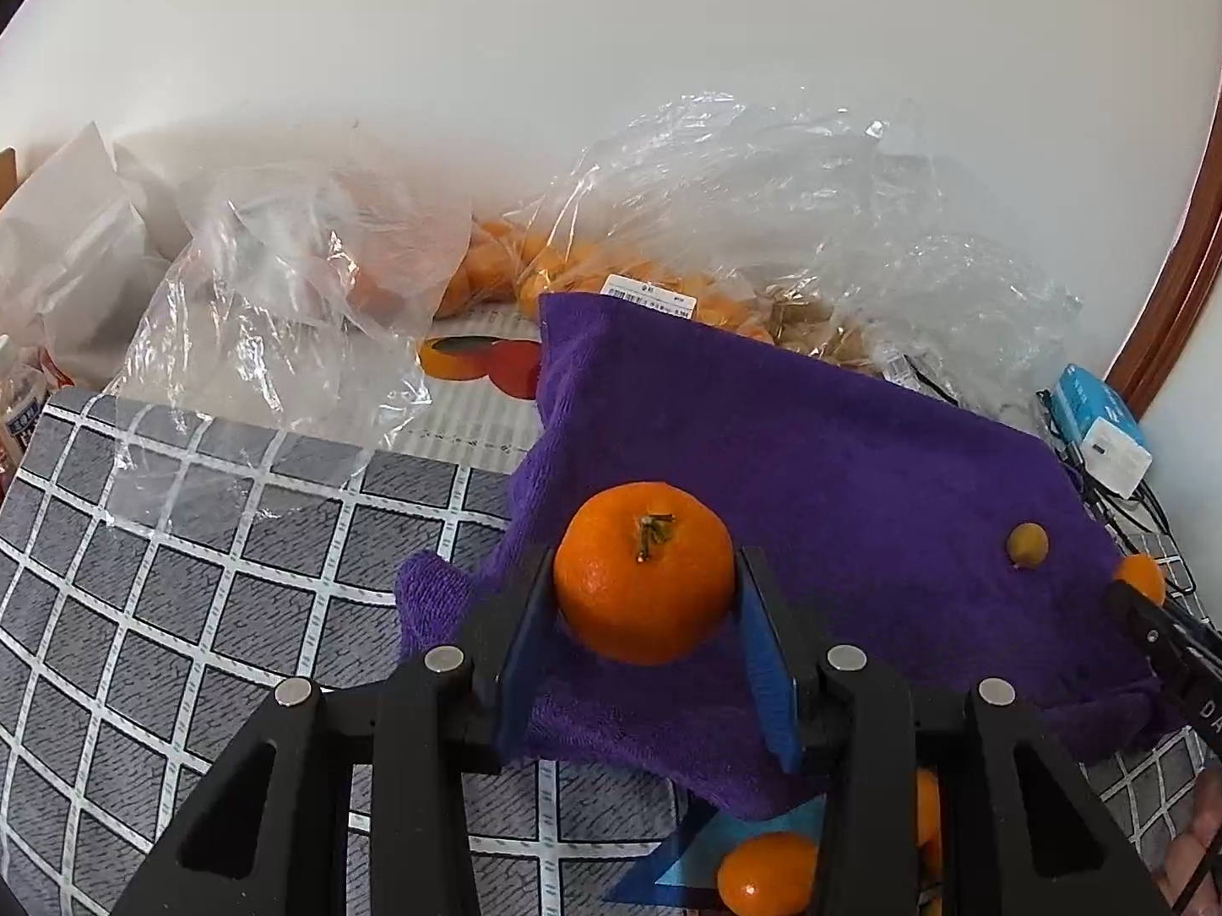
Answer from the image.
check: width of the large orange located at (644,578) < 0.65 inches?
No
What is the direct line distance between the large orange located at (644,578) and the purple towel located at (879,498) (inches)? Number only.
7.9
Pick the farther one: the large orange located at (644,578) or the purple towel.
purple towel
